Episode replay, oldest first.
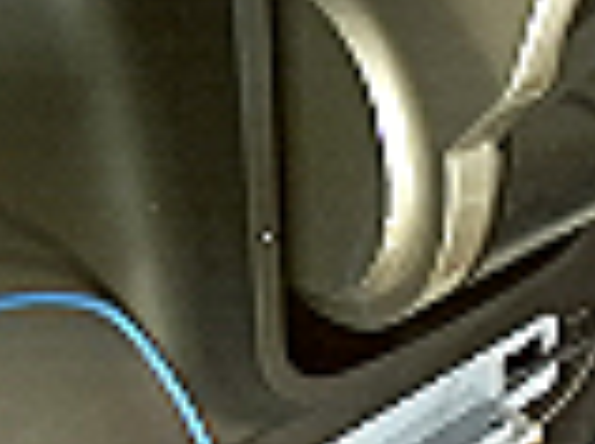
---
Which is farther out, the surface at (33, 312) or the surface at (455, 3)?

the surface at (33, 312)

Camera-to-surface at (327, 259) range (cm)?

roughly 20.6 cm

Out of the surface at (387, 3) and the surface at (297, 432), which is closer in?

the surface at (387, 3)

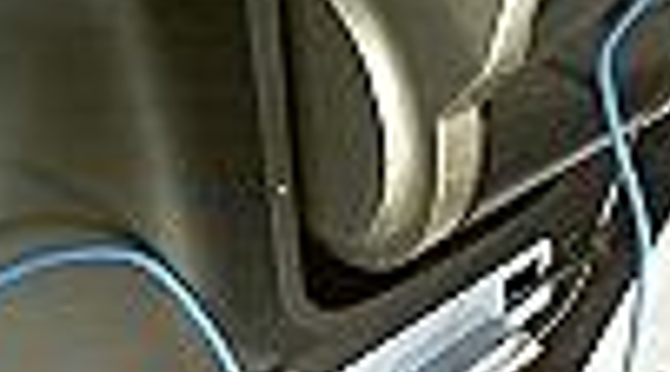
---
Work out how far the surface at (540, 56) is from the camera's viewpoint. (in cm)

roughly 15.6 cm

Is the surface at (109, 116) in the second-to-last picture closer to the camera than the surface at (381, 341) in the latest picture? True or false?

true

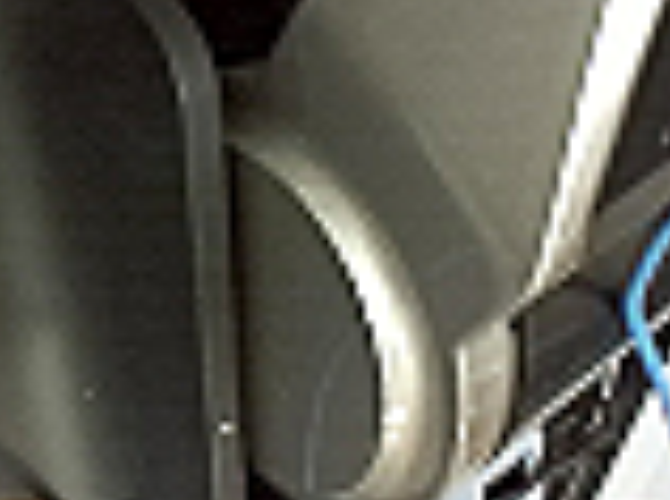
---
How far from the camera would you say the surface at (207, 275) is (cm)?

roughly 17.4 cm

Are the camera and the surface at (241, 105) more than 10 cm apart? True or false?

true

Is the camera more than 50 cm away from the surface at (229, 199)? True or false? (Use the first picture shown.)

false

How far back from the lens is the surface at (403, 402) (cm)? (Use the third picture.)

roughly 16.4 cm

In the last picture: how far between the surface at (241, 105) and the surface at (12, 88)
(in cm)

roughly 5.3 cm

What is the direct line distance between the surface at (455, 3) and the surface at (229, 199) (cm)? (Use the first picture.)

roughly 8.9 cm

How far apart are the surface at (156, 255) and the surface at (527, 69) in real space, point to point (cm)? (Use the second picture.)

roughly 14.8 cm

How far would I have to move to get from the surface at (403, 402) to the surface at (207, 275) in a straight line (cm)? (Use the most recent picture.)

roughly 5.2 cm

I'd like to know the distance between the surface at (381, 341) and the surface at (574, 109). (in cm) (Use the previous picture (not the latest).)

roughly 17.0 cm

